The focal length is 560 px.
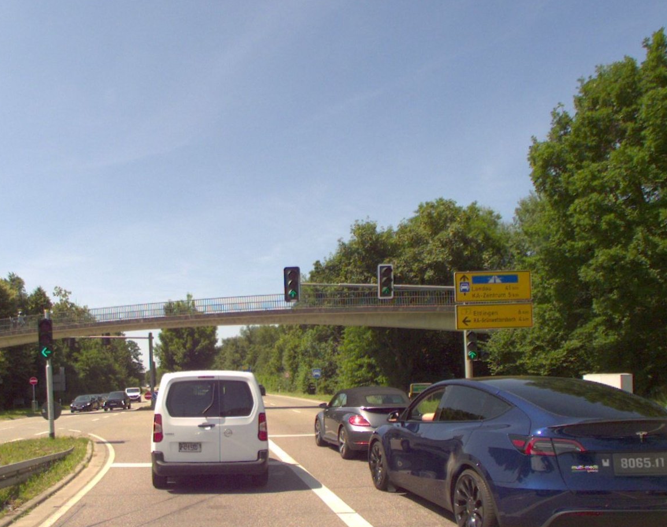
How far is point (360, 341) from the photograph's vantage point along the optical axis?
47.8 metres

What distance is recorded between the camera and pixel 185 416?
7.57m

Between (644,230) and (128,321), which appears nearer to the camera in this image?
(644,230)

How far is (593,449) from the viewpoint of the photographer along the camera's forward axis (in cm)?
486

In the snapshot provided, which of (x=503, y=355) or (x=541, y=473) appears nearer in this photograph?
(x=541, y=473)

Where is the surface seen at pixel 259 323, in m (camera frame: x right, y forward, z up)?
(-5.01, 37.47, -3.89)

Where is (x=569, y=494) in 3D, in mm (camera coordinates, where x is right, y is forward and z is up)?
(1845, 4742, -1840)

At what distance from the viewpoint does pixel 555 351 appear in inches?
1225

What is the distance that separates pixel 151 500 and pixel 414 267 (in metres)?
32.7

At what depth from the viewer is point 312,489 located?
7.85 meters

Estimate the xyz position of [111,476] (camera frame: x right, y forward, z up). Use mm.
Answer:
(-3722, 8549, -3492)

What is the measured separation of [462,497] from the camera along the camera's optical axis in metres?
5.55

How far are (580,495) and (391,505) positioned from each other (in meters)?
2.80

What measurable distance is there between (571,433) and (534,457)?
0.33 m

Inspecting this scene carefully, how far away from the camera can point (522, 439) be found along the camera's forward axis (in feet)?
16.6

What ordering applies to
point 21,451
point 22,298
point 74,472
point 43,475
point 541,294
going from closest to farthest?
point 43,475 → point 74,472 → point 21,451 → point 541,294 → point 22,298

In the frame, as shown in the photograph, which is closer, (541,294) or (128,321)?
(541,294)

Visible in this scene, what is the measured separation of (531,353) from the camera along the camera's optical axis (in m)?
31.5

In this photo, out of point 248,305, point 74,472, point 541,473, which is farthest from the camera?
point 248,305

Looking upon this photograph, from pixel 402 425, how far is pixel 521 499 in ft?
9.15

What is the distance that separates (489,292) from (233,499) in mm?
19048

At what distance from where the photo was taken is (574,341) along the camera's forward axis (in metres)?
31.4

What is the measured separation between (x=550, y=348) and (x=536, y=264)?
16.2ft
